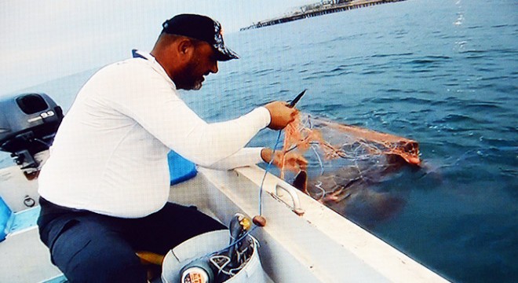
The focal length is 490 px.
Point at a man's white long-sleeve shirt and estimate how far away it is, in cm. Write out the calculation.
Position in the image: (136, 142)
Edge pixels: (43, 166), (268, 111)
Size in pixels = √((268 − 43)² + (166 − 111)²) = 232 px
Real size ≈ 68.3 cm
Distance from the camera = focal length × real size ÷ size in pixels = 490 × 68.3 ÷ 232 = 144.3 cm
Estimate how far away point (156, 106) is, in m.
1.366
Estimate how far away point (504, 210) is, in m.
1.847
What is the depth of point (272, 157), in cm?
183.2
